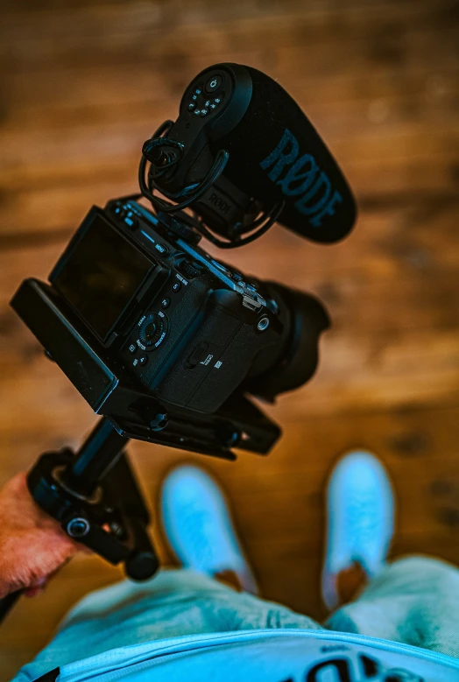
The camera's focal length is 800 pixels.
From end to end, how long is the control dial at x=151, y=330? 3.0 cm
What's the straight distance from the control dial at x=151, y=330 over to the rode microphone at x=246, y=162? 14.7 cm
